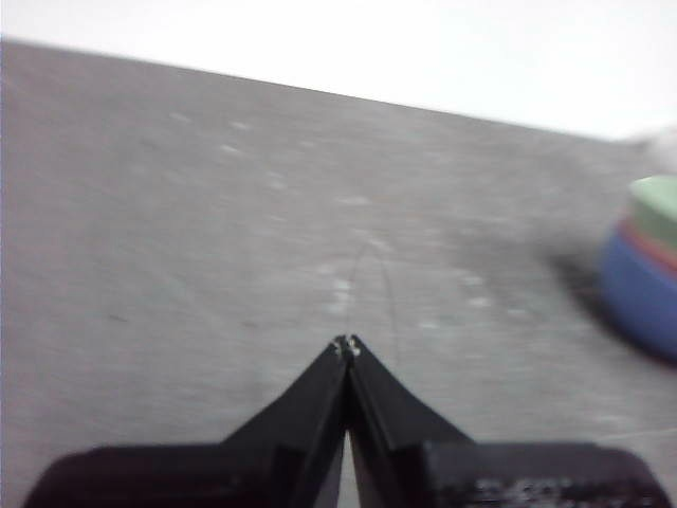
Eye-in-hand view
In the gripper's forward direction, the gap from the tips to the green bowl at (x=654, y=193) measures 26.5 centimetres.
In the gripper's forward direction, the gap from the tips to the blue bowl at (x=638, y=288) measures 22.2 centimetres.
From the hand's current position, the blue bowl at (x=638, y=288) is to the right.
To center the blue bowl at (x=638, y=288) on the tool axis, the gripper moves 22.3 centimetres to the right and 8.2 centimetres down.
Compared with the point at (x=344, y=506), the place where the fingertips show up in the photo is higher.
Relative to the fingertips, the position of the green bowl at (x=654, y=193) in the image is higher.
